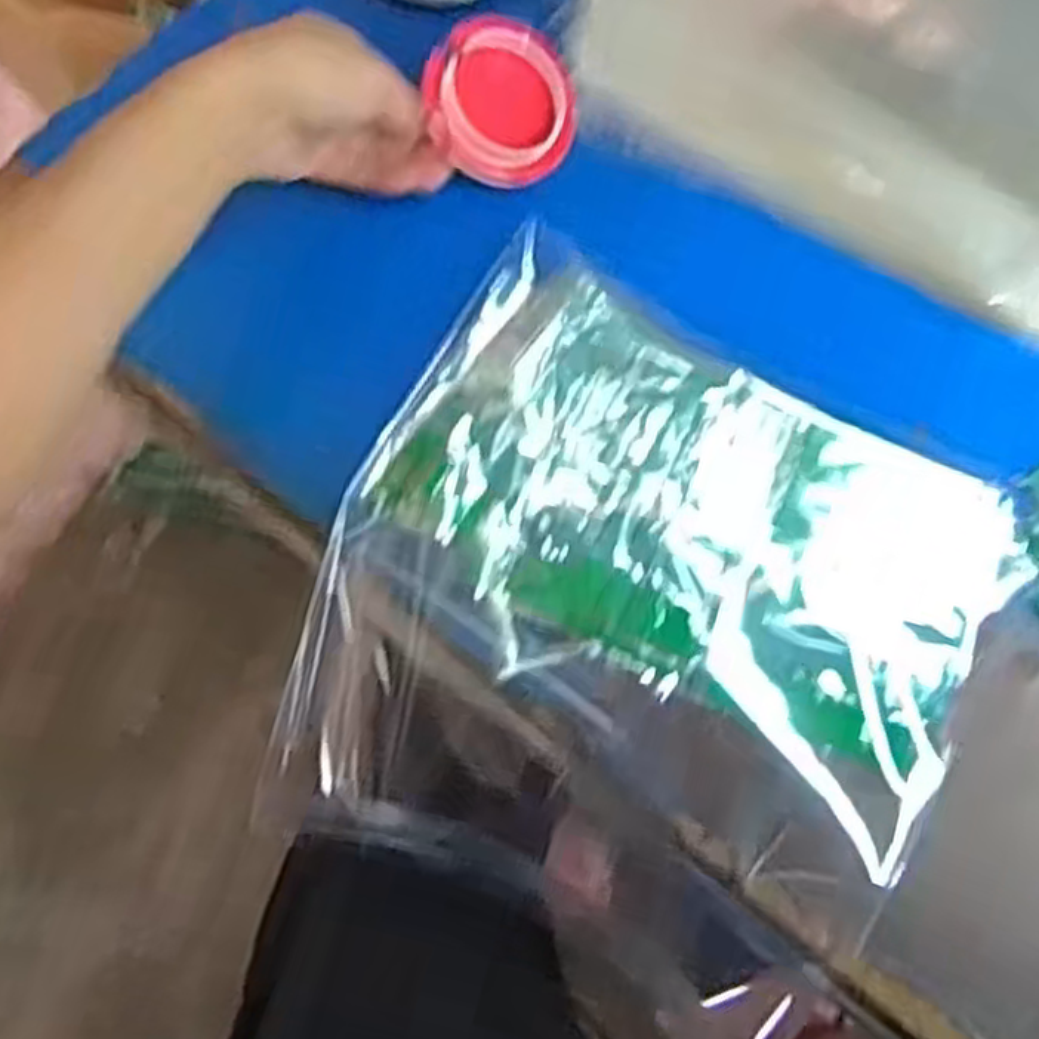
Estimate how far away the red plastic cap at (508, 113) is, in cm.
55.8
